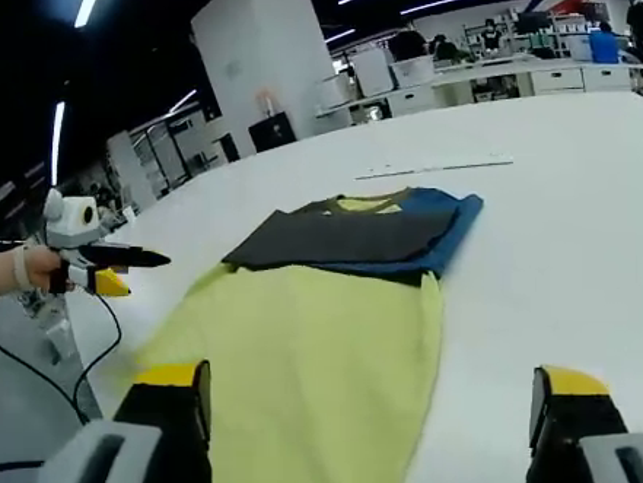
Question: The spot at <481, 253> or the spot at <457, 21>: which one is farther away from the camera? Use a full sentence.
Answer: As for the spot at <481, 253> and the spot at <457, 21>, the farther away is the spot at <457, 21>.

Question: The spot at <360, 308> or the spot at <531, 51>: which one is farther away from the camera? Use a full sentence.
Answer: As for the spot at <360, 308> and the spot at <531, 51>, the farther away is the spot at <531, 51>.

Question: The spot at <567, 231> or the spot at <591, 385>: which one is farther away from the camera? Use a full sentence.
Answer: As for the spot at <567, 231> and the spot at <591, 385>, the farther away is the spot at <567, 231>.

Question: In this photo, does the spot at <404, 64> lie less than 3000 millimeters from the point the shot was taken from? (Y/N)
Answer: Y

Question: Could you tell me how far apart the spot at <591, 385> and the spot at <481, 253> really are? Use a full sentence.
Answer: The distance separating the spot at <591, 385> and the spot at <481, 253> is roughly 214 millimeters.

